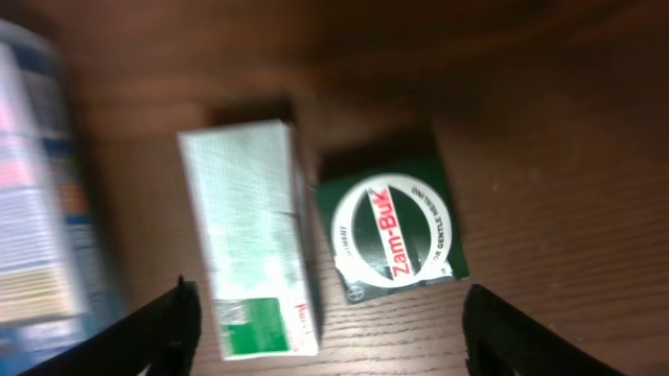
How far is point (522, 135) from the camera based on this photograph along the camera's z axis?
175mm

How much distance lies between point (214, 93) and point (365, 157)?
0.088m

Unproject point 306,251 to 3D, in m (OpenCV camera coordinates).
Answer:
(-0.013, 0.035, 0.182)

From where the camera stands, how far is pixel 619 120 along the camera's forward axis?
0.171m

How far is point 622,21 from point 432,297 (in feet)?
0.554

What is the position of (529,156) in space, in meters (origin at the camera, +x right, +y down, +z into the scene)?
(0.104, -0.016, 0.176)

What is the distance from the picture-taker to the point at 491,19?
0.168 m

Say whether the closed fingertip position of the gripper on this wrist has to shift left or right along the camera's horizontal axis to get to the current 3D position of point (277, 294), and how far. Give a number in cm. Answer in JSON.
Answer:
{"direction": "left", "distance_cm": 2.6}

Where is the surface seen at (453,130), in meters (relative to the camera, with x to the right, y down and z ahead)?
(0.064, -0.030, 0.177)

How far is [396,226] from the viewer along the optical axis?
0.525 feet

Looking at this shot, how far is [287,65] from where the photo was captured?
17.8cm

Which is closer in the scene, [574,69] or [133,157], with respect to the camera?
[574,69]

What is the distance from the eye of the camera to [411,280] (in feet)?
0.540

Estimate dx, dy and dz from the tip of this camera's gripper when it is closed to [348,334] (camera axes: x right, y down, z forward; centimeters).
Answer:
(1.0, 5.2, 10.3)

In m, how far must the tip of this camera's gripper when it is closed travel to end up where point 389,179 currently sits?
0.079

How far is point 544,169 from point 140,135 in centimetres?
22.0

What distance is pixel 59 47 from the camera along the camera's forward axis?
185 millimetres

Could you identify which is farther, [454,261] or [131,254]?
[131,254]

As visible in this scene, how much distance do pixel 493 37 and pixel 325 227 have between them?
0.127 meters

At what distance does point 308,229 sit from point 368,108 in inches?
2.90

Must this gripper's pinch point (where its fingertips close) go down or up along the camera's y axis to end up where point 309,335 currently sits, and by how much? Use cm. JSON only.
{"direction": "down", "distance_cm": 4.1}

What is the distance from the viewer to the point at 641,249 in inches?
7.05

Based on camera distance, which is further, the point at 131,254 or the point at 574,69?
the point at 131,254

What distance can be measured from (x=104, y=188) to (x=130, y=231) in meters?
0.029

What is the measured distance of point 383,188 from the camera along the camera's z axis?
0.159 metres
